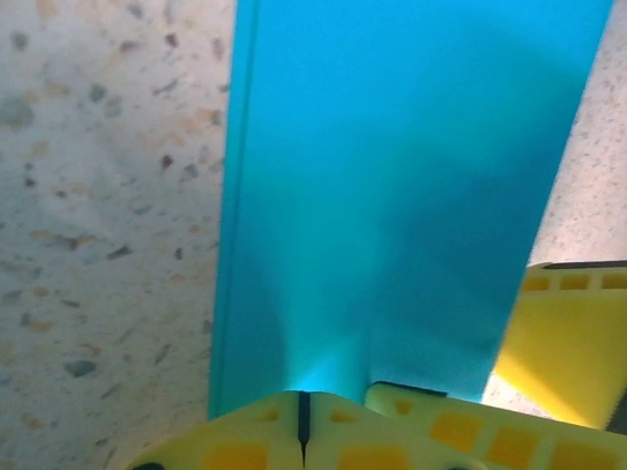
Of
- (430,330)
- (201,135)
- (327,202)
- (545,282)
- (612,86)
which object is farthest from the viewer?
(612,86)

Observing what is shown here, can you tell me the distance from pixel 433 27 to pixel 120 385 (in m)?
0.08

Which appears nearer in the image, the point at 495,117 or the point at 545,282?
the point at 495,117

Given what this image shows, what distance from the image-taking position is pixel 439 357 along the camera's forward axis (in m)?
0.13

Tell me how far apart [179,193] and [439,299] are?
0.257 ft

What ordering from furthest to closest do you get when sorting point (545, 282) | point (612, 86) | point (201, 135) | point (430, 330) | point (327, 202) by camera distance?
1. point (612, 86)
2. point (545, 282)
3. point (430, 330)
4. point (327, 202)
5. point (201, 135)

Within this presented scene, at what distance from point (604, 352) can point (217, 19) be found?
13.5 centimetres

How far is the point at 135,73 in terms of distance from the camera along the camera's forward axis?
5.5 centimetres

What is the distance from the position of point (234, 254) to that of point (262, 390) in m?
0.03

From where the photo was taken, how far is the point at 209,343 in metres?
0.08

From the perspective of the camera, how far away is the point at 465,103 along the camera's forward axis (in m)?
0.10

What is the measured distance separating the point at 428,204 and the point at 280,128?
0.04 metres

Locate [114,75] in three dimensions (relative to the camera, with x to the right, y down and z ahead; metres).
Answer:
(-0.024, -0.019, 0.054)

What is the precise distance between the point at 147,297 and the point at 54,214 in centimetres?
1.9

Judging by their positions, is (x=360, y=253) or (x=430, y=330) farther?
(x=430, y=330)

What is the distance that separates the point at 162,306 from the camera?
6.9 cm

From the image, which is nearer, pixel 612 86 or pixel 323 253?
pixel 323 253

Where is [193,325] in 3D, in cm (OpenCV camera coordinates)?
(-2.0, 1.5, 7.4)

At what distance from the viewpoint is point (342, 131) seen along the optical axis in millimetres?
82

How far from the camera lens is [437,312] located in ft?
0.39

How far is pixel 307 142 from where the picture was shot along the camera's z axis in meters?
0.08

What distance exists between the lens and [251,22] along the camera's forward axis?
64mm

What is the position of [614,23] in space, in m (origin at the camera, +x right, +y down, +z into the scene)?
(0.111, -0.078, 0.171)
